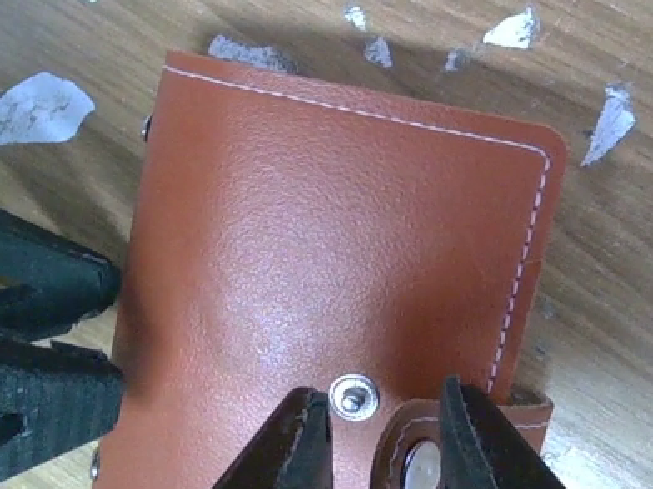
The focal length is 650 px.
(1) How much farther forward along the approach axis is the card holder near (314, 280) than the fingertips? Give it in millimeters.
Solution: 22 millimeters.
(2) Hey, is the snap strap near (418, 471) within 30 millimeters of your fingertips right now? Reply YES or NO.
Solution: YES
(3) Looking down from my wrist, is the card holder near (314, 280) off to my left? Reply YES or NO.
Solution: YES
